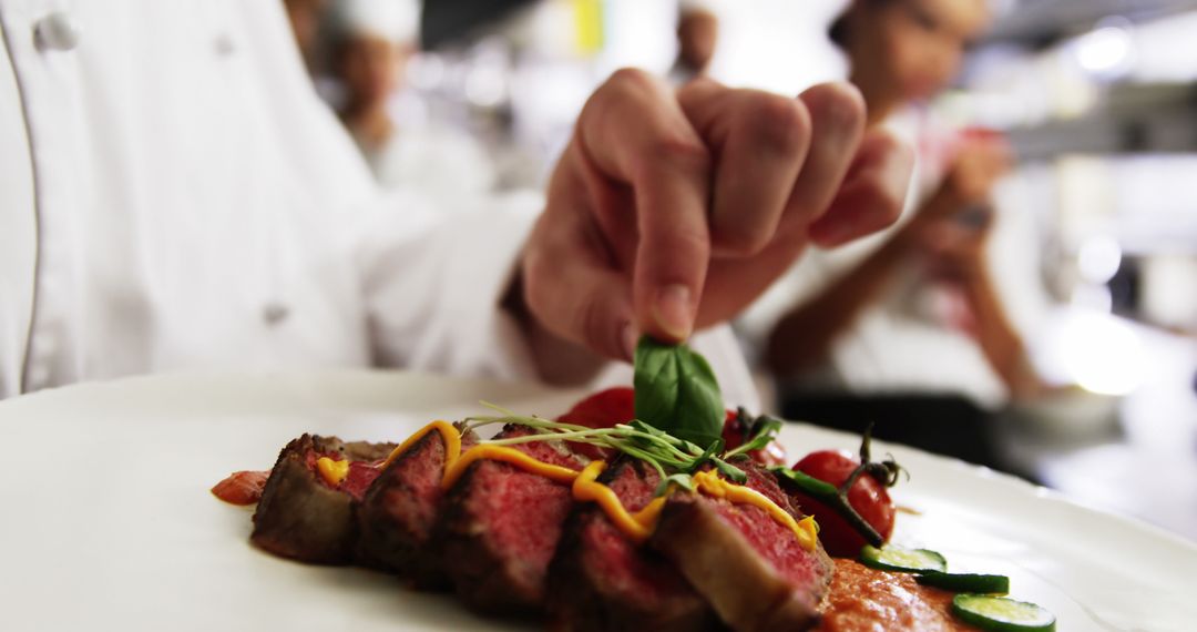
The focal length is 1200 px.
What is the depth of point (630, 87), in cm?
39.9
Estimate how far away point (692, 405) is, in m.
0.35
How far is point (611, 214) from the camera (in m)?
0.44
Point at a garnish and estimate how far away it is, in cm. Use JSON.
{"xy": [625, 440], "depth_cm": 32.0}
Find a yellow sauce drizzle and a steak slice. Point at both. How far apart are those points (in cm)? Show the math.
Yellow sauce drizzle: pixel (582, 485), depth ≈ 29.0 cm
Steak slice: pixel (507, 528), depth ≈ 27.9 cm
Gap across the image ≈ 1.9 cm
Depth gap = 29.0 − 27.9 = 1.1 cm
Total distance = √(gap across the image² + depth gap²) = √(1.9² + 1.1²) = 2.2 cm
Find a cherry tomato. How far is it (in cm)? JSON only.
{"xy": [857, 497], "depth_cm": 35.5}
